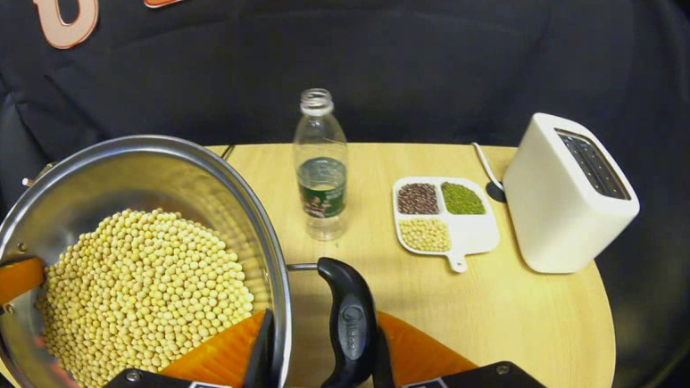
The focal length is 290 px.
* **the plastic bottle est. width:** 5.2 cm
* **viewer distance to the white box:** 27.0 cm
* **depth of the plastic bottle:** 26.5 cm
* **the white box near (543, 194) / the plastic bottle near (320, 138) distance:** 28.4 cm
